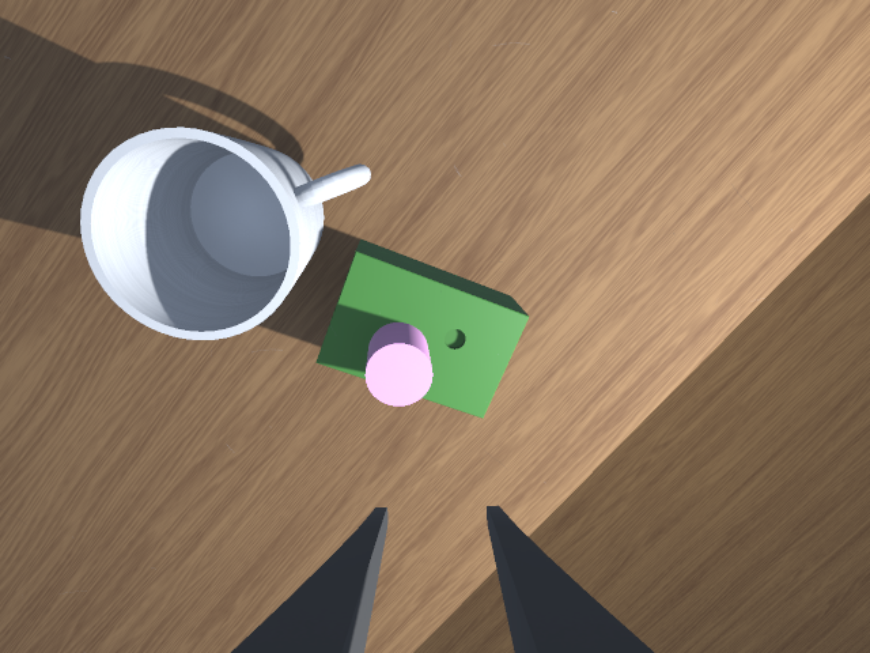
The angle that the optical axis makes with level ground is 73°.
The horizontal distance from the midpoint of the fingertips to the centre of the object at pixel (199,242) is 10.7 centimeters.
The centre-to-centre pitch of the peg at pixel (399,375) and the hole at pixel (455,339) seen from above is 3.2 centimeters.
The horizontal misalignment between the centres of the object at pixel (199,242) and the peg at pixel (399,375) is 10.8 centimeters.
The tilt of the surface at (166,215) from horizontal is 88°.
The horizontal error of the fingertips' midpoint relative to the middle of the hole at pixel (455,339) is 2.4 centimeters.
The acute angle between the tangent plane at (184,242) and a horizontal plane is 88°.
